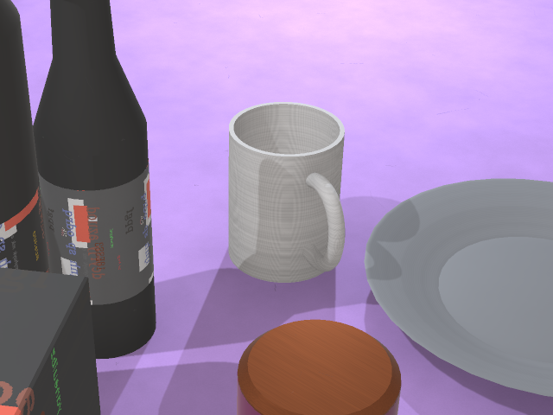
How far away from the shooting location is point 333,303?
2.076 ft

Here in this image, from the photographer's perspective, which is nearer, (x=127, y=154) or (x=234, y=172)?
(x=127, y=154)

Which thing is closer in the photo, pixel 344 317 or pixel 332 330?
pixel 332 330

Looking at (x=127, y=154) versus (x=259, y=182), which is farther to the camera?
(x=259, y=182)

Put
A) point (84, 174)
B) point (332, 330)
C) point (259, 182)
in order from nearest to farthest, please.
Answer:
1. point (332, 330)
2. point (84, 174)
3. point (259, 182)

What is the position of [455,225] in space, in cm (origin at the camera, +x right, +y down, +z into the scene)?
(12.4, 1.2, 69.4)

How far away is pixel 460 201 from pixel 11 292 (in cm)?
46.9

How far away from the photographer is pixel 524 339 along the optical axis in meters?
0.602

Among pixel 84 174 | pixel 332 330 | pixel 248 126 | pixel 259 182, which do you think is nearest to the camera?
pixel 332 330

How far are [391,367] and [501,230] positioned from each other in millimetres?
320

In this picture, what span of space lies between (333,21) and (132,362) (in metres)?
0.548

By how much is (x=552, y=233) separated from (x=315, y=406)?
366mm

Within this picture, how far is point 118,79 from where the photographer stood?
51.1cm

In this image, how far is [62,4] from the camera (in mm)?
483

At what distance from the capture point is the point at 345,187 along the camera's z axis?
75.2 cm

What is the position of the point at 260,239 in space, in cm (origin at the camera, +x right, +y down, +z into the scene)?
(-1.0, 2.0, 63.4)

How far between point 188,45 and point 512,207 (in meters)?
0.393

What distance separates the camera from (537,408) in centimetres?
55.8

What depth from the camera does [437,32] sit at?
1.011 m

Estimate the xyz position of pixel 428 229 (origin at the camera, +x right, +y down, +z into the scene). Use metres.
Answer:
(0.104, 0.015, 0.684)

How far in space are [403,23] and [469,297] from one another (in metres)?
0.464

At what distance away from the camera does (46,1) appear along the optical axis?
1053 millimetres

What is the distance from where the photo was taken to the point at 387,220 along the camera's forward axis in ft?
2.216
